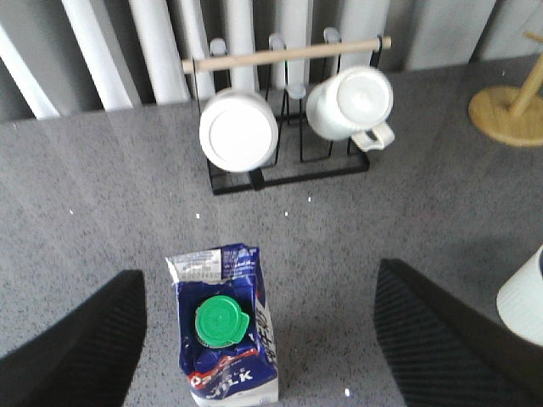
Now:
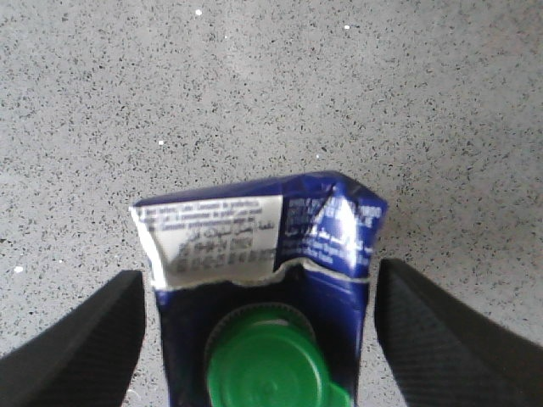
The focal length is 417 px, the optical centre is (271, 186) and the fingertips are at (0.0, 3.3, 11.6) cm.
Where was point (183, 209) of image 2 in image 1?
[184, 256]
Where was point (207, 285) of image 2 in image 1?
[193, 282]
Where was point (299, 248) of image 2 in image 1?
[230, 273]
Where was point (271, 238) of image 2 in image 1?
[218, 267]
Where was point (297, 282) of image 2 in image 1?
[230, 287]
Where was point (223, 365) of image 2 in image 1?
[200, 312]
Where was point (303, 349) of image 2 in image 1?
[231, 302]
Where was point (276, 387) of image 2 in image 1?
[221, 318]
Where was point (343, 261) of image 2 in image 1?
[245, 270]
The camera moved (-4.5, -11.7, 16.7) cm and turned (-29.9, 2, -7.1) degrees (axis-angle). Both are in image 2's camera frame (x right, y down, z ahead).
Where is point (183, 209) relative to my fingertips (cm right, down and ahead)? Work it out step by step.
Match in image 1: (184, 256)
Lens distortion: small
Corrected for the turn = (184, 256) rotated by (29.9, -2, 7.1) degrees = (169, 18)
Disparity in y = 18 - 209 = -191 px
Pixels from centre = 18 - 186 = -168 px
Depth = (focal length × move down - pixels from centre × move ahead) / disparity = (417 × (-11.7) - (-168) × 16.7) / (-191) = (-4878.9 - (-2805.6)) / (-191) = -2073.3 / (-191) = 10.9 cm
Right of the camera = (x - centre x) × depth / focal length = (183 - 271) × 10.9 / 417 = -2.3 cm
Down from the camera = (y - centre y) × depth / focal length = (209 - 186) × 10.9 / 417 = 0.6 cm
Offset = (right, down, depth) - fingertips = (-2.3, 0.6, 10.9) - (0.0, 3.3, 11.6) = (-2.3, -2.7, -0.7) cm
Between the fingers? no
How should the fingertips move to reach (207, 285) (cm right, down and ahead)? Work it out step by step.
Match in image 1: (193, 282)
Lens distortion: small
Corrected for the turn = (193, 282) rotated by (29.9, -2, 7.1) degrees = (178, 47)
Disparity in y = 47 - 285 = -238 px
Pixels from centre = 47 - 186 = -139 px
Depth = (focal length × move down - pixels from centre × move ahead) / disparity = (417 × (-11.7) - (-139) × 16.7) / (-238) = (-4878.9 - (-2321.3)) / (-238) = -2557.6 / (-238) = 10.7 cm
Right of the camera = (x - centre x) × depth / focal length = (207 - 271) × 10.7 / 417 = -1.6 cm
Down from the camera = (y - centre y) × depth / focal length = (285 - 186) × 10.7 / 417 = 2.5 cm
Offset = (right, down, depth) - fingertips = (-1.6, 2.5, 10.7) - (0.0, 3.3, 11.6) = (-1.6, -0.8, -0.9) cm
Between the fingers? yes
